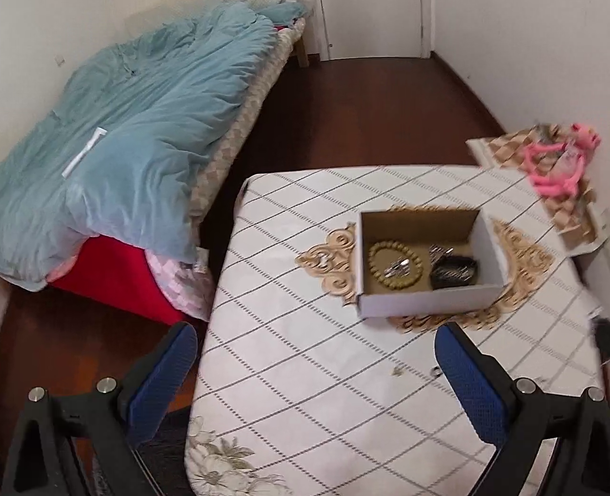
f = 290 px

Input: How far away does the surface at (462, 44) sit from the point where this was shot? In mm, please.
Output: 1300
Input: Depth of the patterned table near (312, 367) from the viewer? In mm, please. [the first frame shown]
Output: 332
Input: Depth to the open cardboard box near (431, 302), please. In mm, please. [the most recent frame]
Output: 309
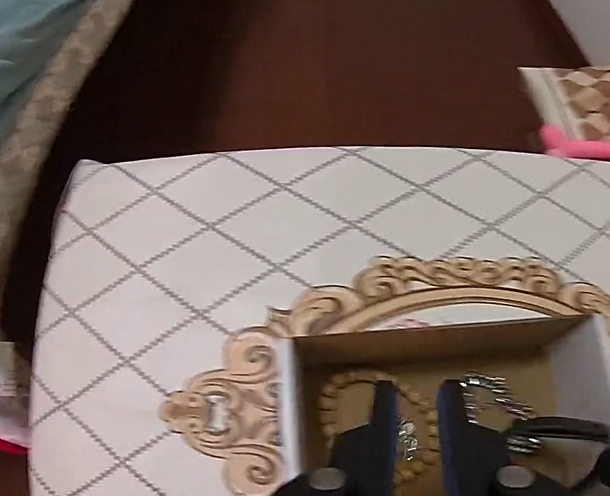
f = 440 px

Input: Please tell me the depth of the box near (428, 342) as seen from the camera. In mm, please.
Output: 231
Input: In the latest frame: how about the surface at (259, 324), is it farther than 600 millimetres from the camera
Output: No
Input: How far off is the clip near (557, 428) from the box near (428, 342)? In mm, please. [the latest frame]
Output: 93
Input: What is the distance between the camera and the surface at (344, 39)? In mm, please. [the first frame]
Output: 1884
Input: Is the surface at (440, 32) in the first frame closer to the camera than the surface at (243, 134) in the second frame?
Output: No
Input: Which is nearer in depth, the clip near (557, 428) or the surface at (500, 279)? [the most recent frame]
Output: clip near (557, 428)
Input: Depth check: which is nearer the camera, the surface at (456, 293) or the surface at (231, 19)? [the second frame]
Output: surface at (456, 293)
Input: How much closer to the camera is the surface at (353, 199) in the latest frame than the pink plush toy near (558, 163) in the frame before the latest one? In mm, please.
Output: 289
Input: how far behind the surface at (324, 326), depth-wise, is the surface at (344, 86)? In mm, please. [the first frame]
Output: 1344
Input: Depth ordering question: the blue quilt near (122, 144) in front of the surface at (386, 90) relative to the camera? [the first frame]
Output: Yes
